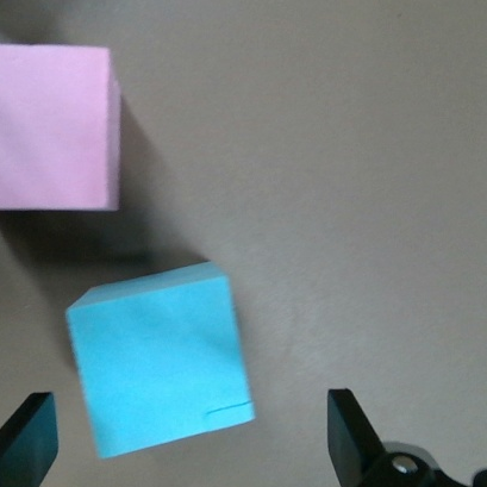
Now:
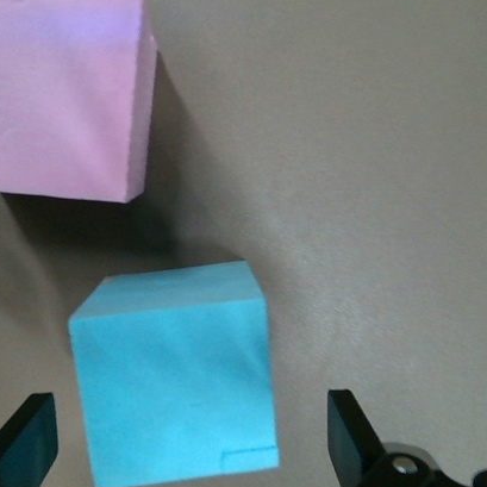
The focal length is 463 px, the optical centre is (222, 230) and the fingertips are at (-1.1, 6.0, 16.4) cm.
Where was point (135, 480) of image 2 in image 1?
[132, 445]
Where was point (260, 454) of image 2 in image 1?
[236, 410]
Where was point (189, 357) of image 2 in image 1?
[170, 332]
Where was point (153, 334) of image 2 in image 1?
[138, 314]
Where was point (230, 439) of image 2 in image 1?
[210, 400]
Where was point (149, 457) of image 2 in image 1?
[143, 424]
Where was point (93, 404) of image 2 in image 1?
[91, 381]
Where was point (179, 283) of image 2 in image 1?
[155, 280]
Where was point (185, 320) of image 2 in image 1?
[164, 300]
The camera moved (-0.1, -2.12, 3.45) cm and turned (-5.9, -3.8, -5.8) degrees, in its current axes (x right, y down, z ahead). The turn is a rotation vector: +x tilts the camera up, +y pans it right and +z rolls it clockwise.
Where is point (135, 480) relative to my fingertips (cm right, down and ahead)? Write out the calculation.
Same point in image 1: (132, 445)
Lens distortion: small
With the camera's turn undone = (132, 445) rotated by (5.9, 3.8, 5.8) degrees = (149, 379)
Parallax in y = 379 - 480 = -101 px
Pixels from centre = 379 - 230 = 149 px
Depth = (focal length * move down - pixels from centre * move ahead) / parallax = (463 * (-2.12) - 149 * 3.45) / (-101) = (-981.56 - 514.05) / (-101) = -1495.61 / (-101) = 14.8 cm
Right of the camera = (x - centre x) * depth / focal length = (135 - 222) * 14.8 / 463 = -2.8 cm
Down from the camera = (y - centre y) * depth / focal length = (480 - 230) * 14.8 / 463 = 8.0 cm
From the fingertips = (right, down, depth) - fingertips = (-2.8, 8.0, 14.8) - (-1.1, 6.0, 16.4) = (-1.7, 2.0, -1.6) cm
Between the fingers? no
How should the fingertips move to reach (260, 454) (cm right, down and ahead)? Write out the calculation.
Same point in image 1: (236, 410)
Lens distortion: small
With the camera's turn undone = (236, 410) rotated by (5.9, 3.8, 5.8) degrees = (250, 360)
Parallax in y = 360 - 454 = -94 px
Pixels from centre = 360 - 230 = 130 px
Depth = (focal length * move down - pixels from centre * move ahead) / parallax = (463 * (-2.12) - 130 * 3.45) / (-94) = (-981.56 - 448.5) / (-94) = -1430.06 / (-94) = 15.2 cm
Right of the camera = (x - centre x) * depth / focal length = (260 - 222) * 15.2 / 463 = 1.2 cm
Down from the camera = (y - centre y) * depth / focal length = (454 - 230) * 15.2 / 463 = 7.4 cm
From the fingertips = (right, down, depth) - fingertips = (1.2, 7.4, 15.2) - (-1.1, 6.0, 16.4) = (2.3, 1.4, -1.2) cm
Between the fingers? maybe
